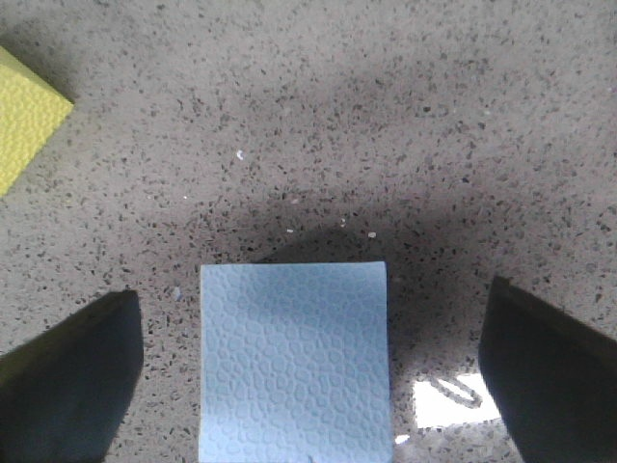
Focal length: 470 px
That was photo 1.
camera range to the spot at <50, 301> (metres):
0.221
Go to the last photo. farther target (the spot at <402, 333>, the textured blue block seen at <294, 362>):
spot at <402, 333>
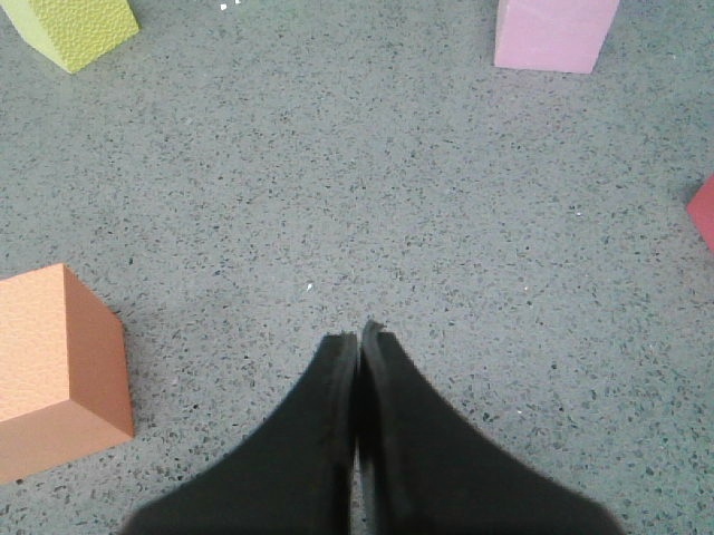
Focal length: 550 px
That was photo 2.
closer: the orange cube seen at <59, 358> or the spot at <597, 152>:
orange cube seen at <59, 358>
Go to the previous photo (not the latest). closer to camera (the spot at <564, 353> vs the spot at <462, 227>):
spot at <564, 353>
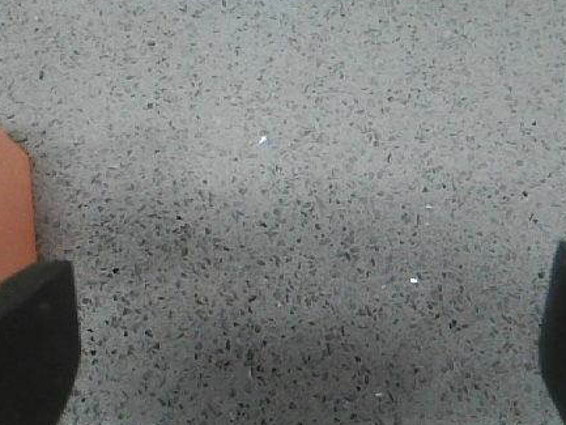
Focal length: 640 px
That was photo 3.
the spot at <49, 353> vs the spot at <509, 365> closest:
spot at <49, 353>
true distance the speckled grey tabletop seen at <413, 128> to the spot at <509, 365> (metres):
0.100
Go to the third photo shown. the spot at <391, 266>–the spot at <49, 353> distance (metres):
0.179
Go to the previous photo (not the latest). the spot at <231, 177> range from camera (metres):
0.326
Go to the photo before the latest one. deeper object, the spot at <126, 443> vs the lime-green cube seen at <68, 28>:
lime-green cube seen at <68, 28>
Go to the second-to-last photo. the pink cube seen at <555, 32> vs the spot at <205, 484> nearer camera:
spot at <205, 484>
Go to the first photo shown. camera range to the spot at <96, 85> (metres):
0.232
